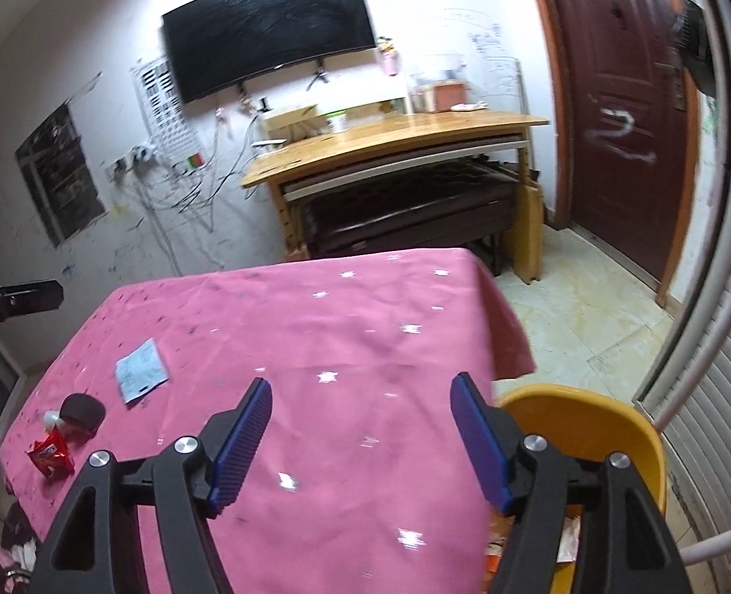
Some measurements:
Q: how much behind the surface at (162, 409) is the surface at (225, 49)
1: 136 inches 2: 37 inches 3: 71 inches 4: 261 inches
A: 2
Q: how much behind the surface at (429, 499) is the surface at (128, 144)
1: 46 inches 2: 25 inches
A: 1
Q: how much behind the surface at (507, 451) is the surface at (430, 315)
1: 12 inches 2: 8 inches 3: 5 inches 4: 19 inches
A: 2
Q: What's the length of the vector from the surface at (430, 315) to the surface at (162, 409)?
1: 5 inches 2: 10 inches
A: 2
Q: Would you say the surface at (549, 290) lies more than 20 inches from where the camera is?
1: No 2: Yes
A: 2
